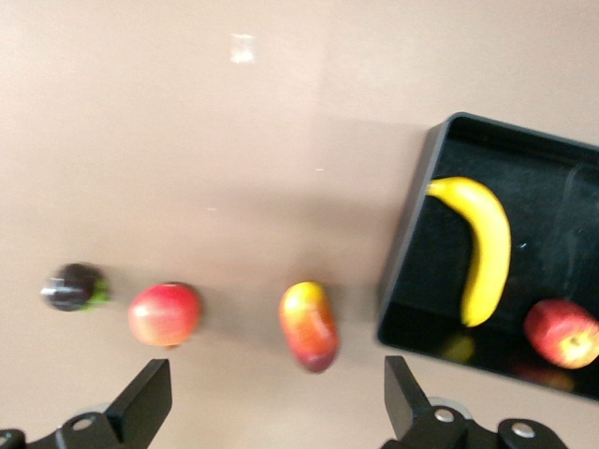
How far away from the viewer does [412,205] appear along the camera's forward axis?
0.367 meters

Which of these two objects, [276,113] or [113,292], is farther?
[113,292]

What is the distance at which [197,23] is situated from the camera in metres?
0.403

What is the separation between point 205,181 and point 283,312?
0.191 metres

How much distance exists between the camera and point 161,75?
16.59 inches

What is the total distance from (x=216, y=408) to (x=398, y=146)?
0.460 metres

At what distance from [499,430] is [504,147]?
383 mm

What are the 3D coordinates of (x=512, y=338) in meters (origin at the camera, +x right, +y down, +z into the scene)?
(0.266, 0.139, 0.456)

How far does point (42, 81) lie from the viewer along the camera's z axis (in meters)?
0.436

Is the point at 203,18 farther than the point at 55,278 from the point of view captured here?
No

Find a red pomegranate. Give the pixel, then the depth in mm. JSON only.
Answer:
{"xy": [165, 313], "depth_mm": 440}

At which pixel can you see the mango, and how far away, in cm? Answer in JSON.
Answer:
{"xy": [308, 325], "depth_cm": 43.7}

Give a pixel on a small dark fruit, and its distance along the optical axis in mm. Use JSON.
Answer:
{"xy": [76, 285], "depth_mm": 460}

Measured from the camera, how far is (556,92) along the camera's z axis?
1.276ft

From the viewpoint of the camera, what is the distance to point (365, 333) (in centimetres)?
49.0

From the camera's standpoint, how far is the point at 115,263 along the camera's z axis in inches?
19.53

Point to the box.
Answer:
[412,235]

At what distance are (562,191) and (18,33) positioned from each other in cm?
66.1

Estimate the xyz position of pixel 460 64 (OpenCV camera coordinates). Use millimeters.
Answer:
(171, -178, 390)

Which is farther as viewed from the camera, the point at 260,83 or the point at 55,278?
the point at 55,278

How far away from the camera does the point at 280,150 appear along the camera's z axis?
433 millimetres
